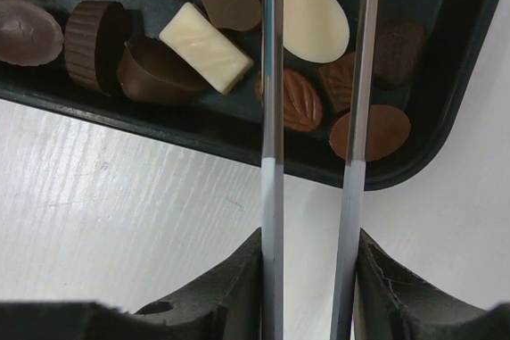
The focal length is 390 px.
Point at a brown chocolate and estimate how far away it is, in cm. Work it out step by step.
Pixel: (159, 81)
Endpoints: (134, 100), (175, 54)
Apparent size = √((175 − 134)² + (100 − 54)²) = 62 px
Real size ≈ 2.5 cm
Depth = focal length × real size ÷ apparent size = 390 × 2.5 ÷ 62 = 15.7 cm
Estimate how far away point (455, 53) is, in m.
0.162
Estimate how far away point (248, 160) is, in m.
0.160
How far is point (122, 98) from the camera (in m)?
0.159
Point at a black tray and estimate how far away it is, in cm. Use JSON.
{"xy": [448, 1], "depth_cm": 16.9}
